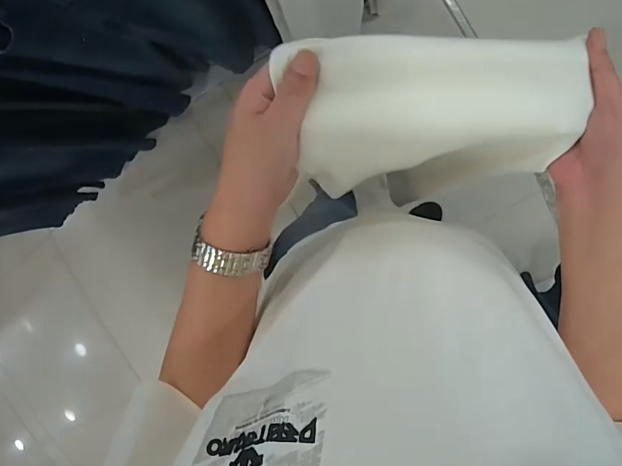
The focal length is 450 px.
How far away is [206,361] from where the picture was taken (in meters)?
0.365

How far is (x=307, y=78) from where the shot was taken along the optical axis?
0.310 meters

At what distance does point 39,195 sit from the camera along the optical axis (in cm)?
120.3

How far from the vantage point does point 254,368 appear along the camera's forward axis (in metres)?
0.301

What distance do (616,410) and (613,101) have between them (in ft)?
0.891

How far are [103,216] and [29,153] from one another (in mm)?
432

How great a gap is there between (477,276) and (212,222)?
21.2cm

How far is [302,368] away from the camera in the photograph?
25.9cm

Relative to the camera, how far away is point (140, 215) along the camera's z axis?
1.506 metres

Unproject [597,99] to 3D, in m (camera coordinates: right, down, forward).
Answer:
(0.206, -0.106, 0.267)

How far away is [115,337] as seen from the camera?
1.600m

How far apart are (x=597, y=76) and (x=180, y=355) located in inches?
16.06

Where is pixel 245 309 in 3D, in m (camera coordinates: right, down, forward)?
(-0.059, 0.067, 0.386)

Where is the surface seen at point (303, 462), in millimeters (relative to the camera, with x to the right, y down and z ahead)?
(-5, 115, 204)

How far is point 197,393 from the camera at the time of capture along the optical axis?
14.33 inches

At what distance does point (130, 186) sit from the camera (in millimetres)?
1490
